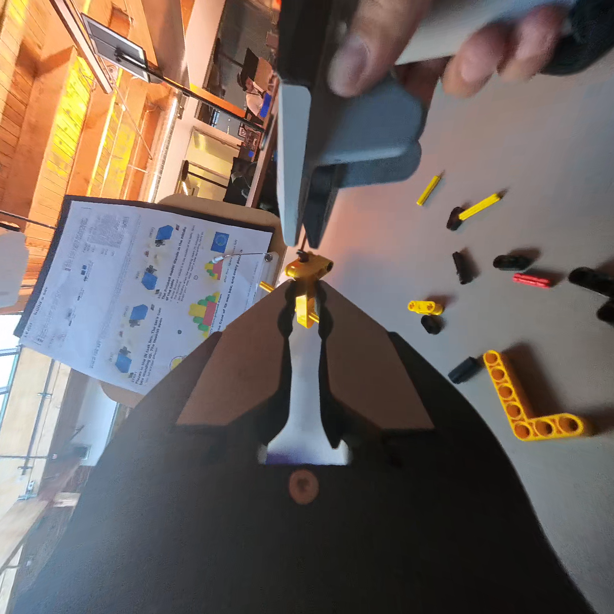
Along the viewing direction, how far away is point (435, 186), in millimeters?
The camera is 202 mm from point (435, 186).

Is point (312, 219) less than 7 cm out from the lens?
no

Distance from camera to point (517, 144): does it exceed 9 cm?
yes

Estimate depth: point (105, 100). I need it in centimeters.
It's 418.5 cm away.

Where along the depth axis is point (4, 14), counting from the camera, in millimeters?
I'd say 2603 mm.

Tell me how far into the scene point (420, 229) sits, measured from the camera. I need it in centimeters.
It's roughly 20.6 cm from the lens.

